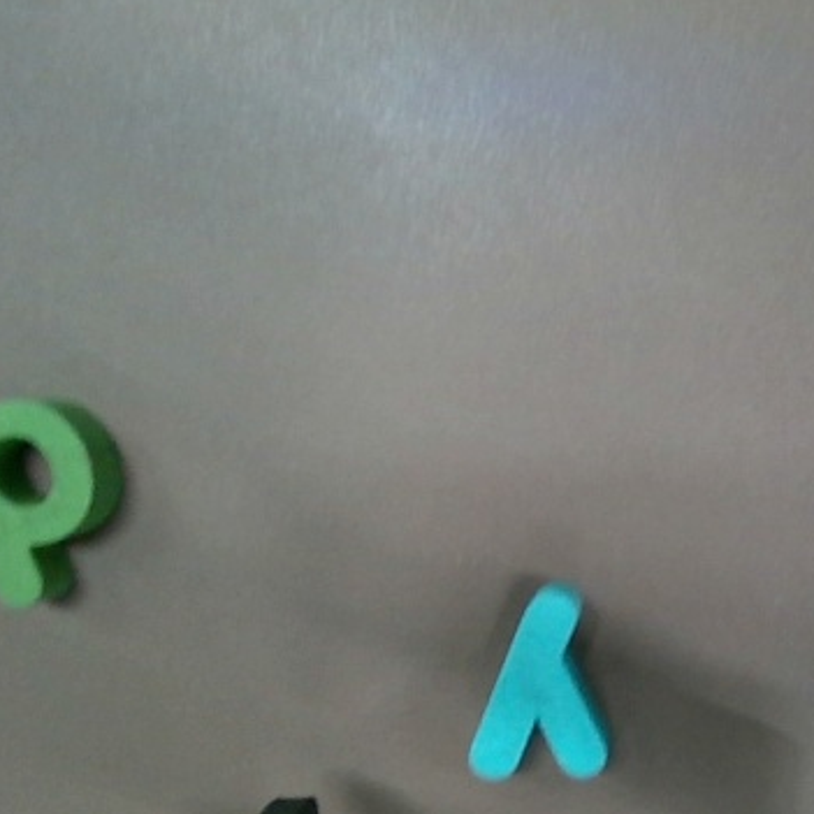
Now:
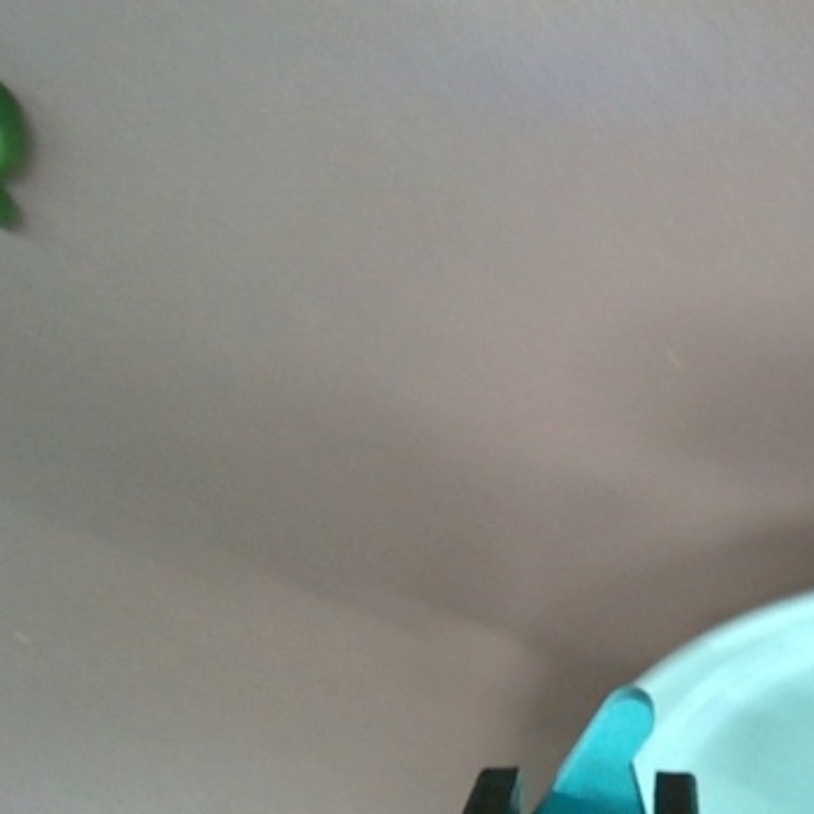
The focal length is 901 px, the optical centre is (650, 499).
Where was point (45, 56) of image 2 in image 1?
[180, 406]
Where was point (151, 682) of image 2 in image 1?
out of view
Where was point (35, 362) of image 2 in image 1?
[44, 776]
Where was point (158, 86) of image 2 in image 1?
[335, 463]
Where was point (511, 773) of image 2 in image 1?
on the gripper
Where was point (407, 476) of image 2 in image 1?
out of view
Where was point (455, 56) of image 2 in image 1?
[745, 489]
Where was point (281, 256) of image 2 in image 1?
[459, 683]
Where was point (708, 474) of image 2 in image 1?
out of view
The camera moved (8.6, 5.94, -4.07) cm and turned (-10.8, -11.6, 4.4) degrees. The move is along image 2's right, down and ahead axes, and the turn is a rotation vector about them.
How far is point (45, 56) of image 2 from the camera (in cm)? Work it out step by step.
In image 1: (180, 406)
Lens distortion: too large to triangulate
Depth ≈ 20.0 cm
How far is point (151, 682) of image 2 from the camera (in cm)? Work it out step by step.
In image 1: out of view, so can't triangulate
Depth ≈ 25.8 cm
